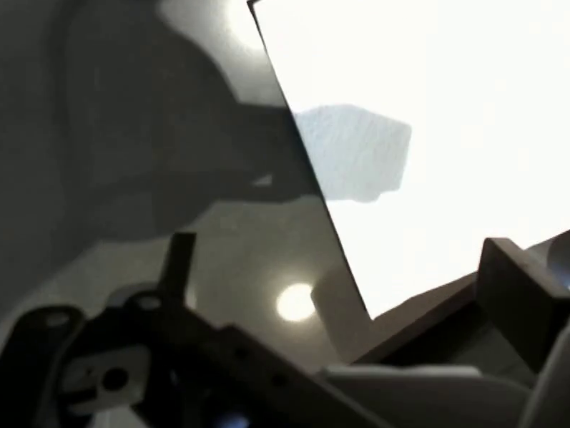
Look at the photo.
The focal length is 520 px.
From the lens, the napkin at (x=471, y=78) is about 0.205 m away.
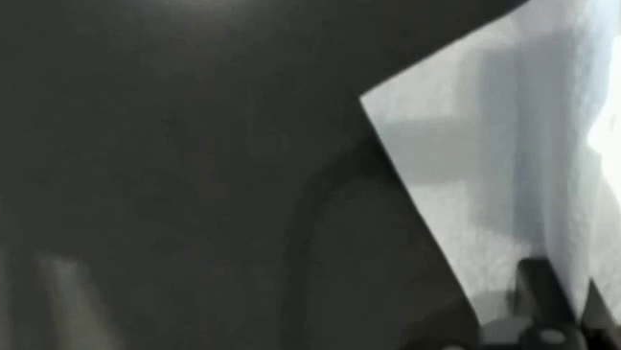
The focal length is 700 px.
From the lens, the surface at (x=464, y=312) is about 0.167 m away.
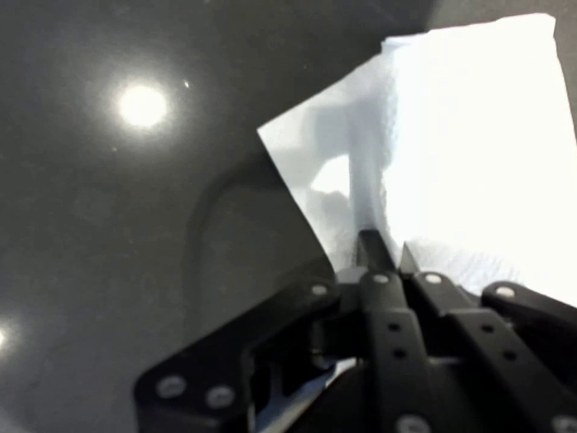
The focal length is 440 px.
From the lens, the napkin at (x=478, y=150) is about 0.155 m away.
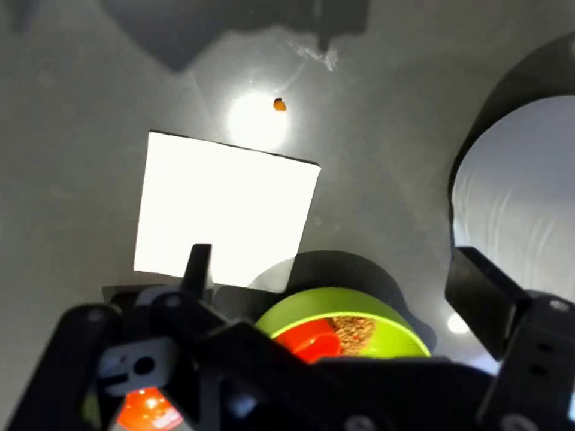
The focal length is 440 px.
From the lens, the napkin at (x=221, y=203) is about 0.425 m away.
